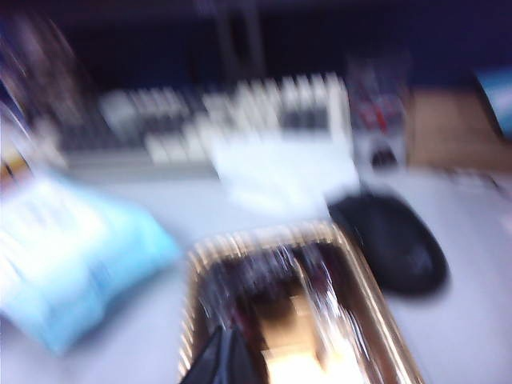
Compute the depth of the gold-rimmed tray at (x=296, y=311) in camera coordinates. Report lengths in centimetres. Return JSON.
Answer:
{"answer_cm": 26.8}
how much further does the gripper need to advance to be level with the black mouse at (x=392, y=240)
Report lengths in centimetres. Return JSON.
Answer:
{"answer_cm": 15.3}
Is the black mouse at (x=392, y=240) sitting left or right of the fingertips? Return JSON.
Answer:
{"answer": "right"}
